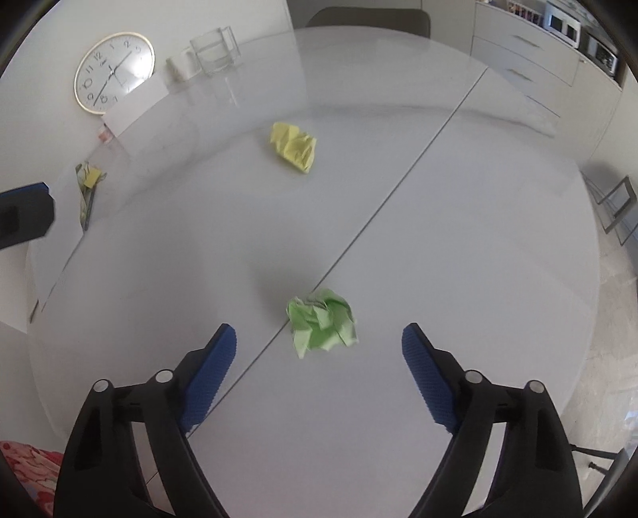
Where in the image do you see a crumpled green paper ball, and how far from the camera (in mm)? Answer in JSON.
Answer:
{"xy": [322, 324], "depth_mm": 134}

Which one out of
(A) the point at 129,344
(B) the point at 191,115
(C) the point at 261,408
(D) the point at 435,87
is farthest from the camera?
(B) the point at 191,115

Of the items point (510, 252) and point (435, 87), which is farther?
point (435, 87)

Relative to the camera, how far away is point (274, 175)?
221 millimetres

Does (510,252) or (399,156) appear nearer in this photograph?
(510,252)

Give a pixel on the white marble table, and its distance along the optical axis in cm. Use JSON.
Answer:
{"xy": [458, 247], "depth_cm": 16.4}

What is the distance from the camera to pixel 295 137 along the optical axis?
0.698ft

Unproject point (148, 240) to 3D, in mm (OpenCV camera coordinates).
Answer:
(-181, -24, 215)

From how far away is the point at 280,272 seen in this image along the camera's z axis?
0.581 feet

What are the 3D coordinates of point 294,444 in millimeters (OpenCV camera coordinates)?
(-15, 115, 124)

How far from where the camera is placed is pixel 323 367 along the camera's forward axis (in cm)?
14.4

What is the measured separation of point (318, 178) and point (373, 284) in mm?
108

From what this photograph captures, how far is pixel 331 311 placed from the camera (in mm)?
136

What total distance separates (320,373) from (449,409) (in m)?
0.10

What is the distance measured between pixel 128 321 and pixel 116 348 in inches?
1.27

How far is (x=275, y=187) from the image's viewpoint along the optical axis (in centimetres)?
21.4

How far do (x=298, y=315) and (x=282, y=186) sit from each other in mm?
128

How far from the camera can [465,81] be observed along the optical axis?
28.2cm

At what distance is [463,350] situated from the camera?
0.436 feet
